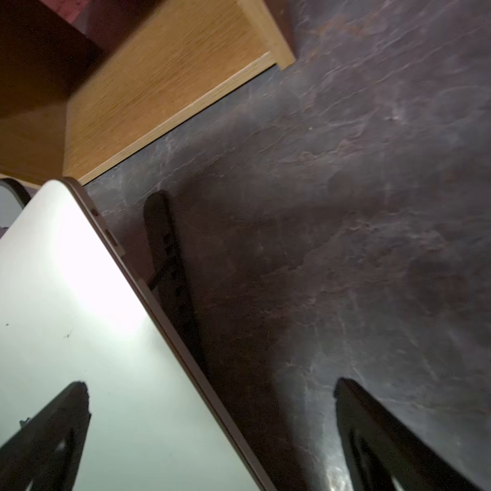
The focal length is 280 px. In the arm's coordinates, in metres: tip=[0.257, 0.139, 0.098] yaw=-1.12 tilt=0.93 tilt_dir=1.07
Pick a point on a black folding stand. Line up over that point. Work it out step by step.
Black folding stand: at (164, 238)
Where the gripper would land: (304, 364)
Offset right in the image ≈ -0.119 m
Offset up in the image ≈ 0.091 m
Image right, in the arm's axes = (cos(yaw), sin(yaw)) = (cos(-1.12), sin(-1.12)) = (0.436, -0.900)
Image up, in the arm's axes = (-sin(yaw), cos(yaw)) = (0.900, 0.436)
Move = offset right × image right + offset up × image up = -0.119 × (0.436, -0.900) + 0.091 × (0.900, 0.436) = (0.030, 0.147) m
Target = tip + move = (0.257, 0.139) + (0.030, 0.147) = (0.287, 0.286) m
Length of the move = √(0.030² + 0.147²) = 0.150 m
Lined up before the move (within 0.02 m)? 0.150 ≥ 0.02, so no
